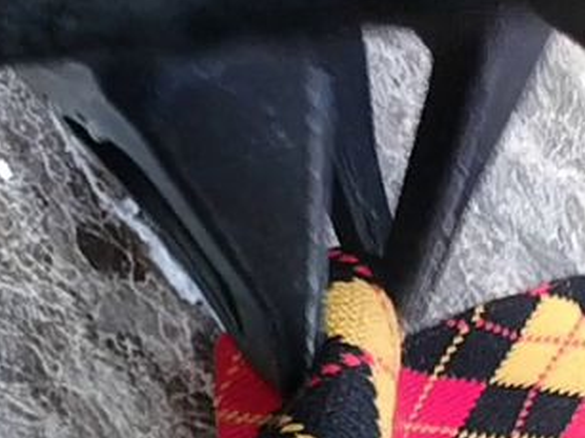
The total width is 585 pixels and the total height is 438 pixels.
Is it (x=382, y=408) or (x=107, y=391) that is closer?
(x=382, y=408)

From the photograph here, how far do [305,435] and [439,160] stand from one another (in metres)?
0.046

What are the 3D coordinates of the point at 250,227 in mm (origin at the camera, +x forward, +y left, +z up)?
(75, 5, -1)

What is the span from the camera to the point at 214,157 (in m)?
0.065

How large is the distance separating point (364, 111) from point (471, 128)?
1.46 inches

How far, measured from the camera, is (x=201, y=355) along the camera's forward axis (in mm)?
152

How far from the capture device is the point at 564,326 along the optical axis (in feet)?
0.653

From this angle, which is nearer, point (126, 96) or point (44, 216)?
point (126, 96)

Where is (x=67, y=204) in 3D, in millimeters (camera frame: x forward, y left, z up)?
(151, 54, 4)

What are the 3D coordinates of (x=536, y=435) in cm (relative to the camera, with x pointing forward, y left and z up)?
(18.0, -7.4, -6.4)

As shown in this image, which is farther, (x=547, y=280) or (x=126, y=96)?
(x=547, y=280)

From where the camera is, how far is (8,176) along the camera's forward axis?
0.484 ft

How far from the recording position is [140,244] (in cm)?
15.6

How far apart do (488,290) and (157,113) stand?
165mm

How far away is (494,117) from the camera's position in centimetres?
9.4

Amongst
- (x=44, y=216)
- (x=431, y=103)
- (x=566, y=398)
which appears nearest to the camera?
(x=431, y=103)

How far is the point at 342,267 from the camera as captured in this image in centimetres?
11.4

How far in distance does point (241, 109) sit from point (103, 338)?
0.318 feet

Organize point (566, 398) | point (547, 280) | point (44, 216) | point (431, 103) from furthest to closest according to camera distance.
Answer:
point (547, 280)
point (566, 398)
point (44, 216)
point (431, 103)

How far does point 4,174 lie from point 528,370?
159 mm

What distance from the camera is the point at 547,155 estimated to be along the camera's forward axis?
24.1cm

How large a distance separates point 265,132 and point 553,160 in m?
0.204

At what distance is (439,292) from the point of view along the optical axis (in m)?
0.191
